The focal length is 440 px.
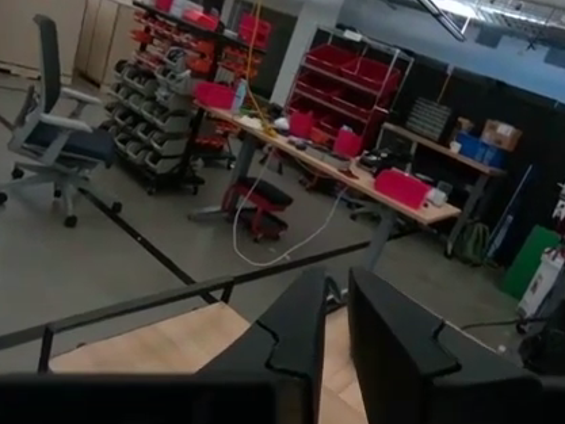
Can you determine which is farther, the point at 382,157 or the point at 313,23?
the point at 313,23

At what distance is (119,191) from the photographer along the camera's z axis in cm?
337.6

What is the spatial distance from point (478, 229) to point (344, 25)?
293.5cm

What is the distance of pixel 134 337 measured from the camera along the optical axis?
0.39 m

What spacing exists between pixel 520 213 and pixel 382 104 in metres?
1.90

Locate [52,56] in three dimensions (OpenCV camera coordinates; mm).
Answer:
(-1289, -874, 2515)

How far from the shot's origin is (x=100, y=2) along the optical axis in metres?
5.17

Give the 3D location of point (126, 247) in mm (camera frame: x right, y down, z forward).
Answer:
(-948, 216, 2724)

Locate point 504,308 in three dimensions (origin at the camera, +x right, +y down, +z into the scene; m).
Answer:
(1.849, 0.800, 3.538)

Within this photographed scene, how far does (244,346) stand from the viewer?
67mm

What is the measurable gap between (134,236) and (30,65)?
136.33 inches

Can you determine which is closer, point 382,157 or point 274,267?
point 382,157

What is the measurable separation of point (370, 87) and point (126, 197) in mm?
3026

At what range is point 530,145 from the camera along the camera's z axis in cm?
409.0

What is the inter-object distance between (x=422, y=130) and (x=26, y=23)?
4.46m

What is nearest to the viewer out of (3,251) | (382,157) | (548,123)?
(3,251)

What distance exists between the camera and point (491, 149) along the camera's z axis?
4.24 metres

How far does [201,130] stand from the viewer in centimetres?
365.8

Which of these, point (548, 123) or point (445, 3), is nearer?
point (548, 123)

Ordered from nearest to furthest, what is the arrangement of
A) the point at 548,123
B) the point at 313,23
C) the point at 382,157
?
1. the point at 382,157
2. the point at 548,123
3. the point at 313,23

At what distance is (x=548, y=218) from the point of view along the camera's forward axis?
3978 millimetres

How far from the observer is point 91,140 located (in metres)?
2.69

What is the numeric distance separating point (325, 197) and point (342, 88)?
4.255 ft
